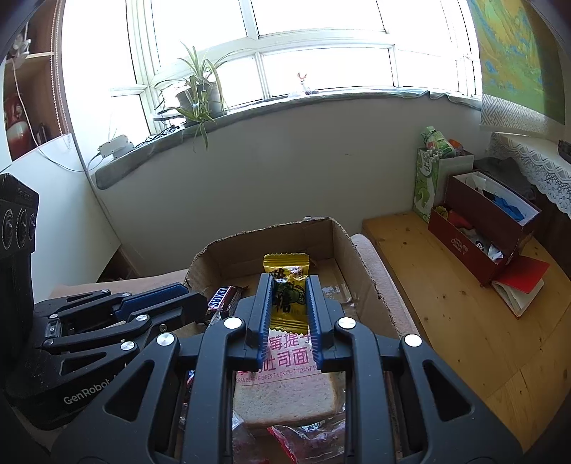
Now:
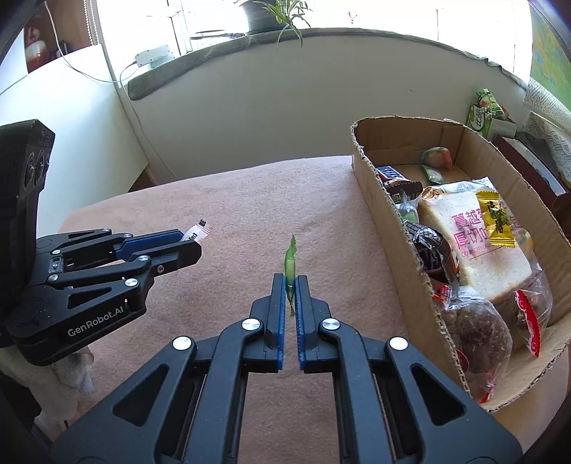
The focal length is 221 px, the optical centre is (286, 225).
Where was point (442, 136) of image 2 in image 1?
[304, 236]
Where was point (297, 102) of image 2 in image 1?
[234, 188]
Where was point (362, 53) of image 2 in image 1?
[288, 127]
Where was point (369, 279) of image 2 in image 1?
hidden
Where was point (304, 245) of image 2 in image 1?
hidden
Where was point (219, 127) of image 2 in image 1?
[172, 216]
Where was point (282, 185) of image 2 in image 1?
hidden
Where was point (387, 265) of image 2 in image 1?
hidden
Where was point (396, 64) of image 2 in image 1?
[325, 130]
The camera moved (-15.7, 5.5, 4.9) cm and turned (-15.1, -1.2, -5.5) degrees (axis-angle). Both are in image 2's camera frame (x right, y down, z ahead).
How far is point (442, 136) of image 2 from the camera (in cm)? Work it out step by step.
Same point in image 1: (304, 236)
Lens distortion: too large to triangulate
Estimated depth ~ 19.7 cm
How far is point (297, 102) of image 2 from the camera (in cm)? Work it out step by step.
Same point in image 1: (234, 188)
Lens distortion: too large to triangulate
Estimated depth ~ 55.6 cm
